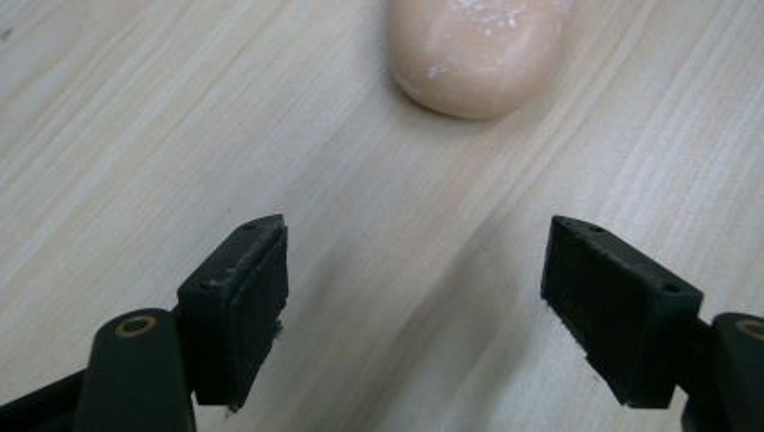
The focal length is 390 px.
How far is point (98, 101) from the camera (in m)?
0.135
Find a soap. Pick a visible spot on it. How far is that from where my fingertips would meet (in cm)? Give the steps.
Where the fingertips would meet: at (415, 242), depth ~ 11.4 cm
Soap: at (478, 54), depth ~ 11.0 cm
Forward = object depth - fingertip depth = 11.0 - 11.4 = -0.4 cm
Right of the fingertips ~ 1.7 cm
Down from the fingertips ~ -5.3 cm
Distance = sqrt(forward**2 + right**2 + down**2) = sqrt((-0.4)**2 + 1.7**2 + (-5.3)**2) = 5.6 cm
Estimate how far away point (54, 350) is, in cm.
12.0
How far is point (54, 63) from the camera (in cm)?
13.8
